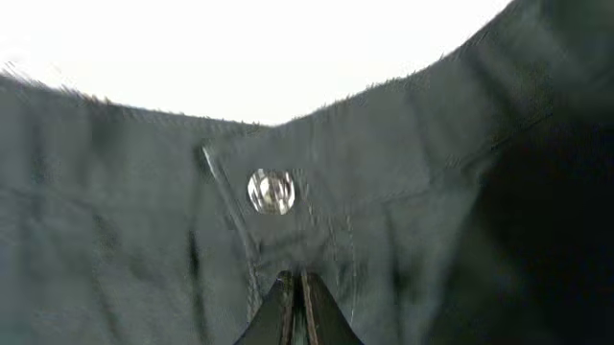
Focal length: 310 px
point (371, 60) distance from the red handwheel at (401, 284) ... no red handwheel in view
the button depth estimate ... 11.6cm
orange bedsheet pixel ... orange bedsheet not visible
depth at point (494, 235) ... 12.4cm
